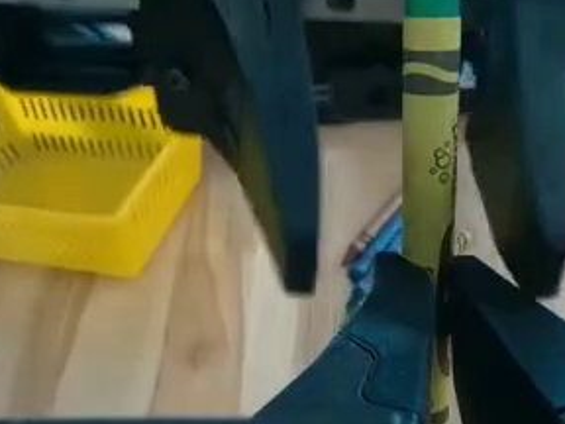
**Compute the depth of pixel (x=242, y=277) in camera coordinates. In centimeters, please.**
about 35.3 cm

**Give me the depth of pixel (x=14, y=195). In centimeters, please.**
about 43.0 cm

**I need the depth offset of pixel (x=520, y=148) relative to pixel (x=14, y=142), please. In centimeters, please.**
about -36.1 cm

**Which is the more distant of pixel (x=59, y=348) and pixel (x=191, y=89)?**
pixel (x=59, y=348)

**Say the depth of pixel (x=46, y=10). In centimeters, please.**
about 15.3 cm

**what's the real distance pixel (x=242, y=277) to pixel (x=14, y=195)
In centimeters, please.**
about 16.9 cm

